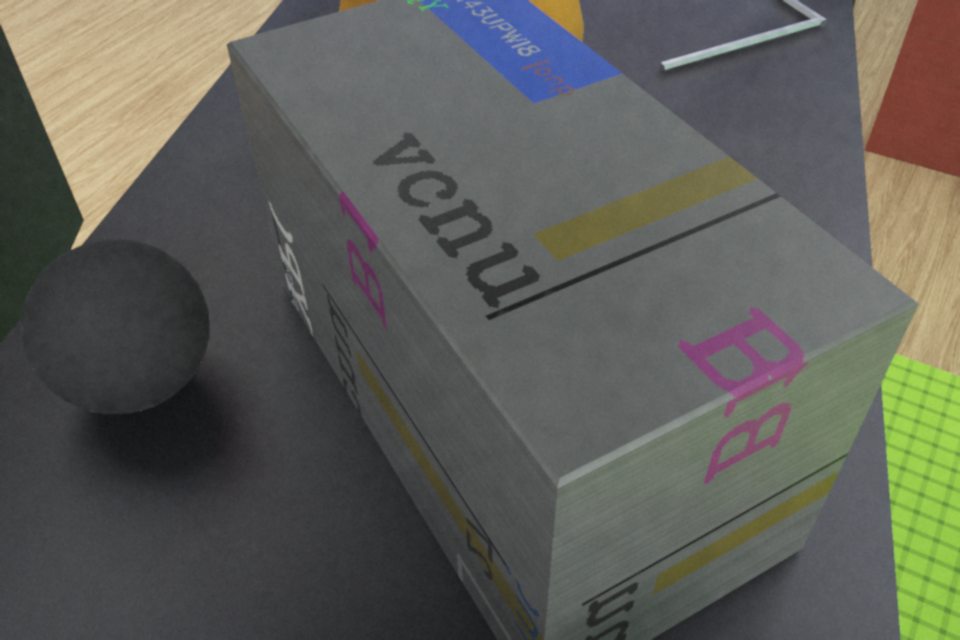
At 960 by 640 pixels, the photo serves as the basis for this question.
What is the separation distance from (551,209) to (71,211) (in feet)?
1.529

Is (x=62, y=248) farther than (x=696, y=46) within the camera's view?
Yes

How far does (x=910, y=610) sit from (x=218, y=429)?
39.0cm

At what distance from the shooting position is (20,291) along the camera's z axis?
1.565 feet

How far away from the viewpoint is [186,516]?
0.196 meters

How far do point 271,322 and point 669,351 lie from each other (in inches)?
5.27

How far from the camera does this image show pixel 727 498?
0.482 ft

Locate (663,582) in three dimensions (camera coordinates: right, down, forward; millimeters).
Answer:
(32, 45, 157)

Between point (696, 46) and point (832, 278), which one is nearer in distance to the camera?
point (832, 278)

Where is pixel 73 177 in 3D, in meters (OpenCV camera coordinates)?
(-0.836, -0.293, 1.868)

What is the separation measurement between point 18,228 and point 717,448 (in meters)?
0.447

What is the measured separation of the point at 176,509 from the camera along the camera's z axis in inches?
7.75

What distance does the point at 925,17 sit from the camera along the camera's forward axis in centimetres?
166.5

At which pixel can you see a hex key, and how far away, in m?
(752,40), 0.325 m

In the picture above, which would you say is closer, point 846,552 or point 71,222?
point 846,552

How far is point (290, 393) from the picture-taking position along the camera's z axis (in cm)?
21.9

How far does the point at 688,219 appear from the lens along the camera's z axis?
0.149 meters

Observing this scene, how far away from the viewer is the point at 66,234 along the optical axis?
20.98 inches
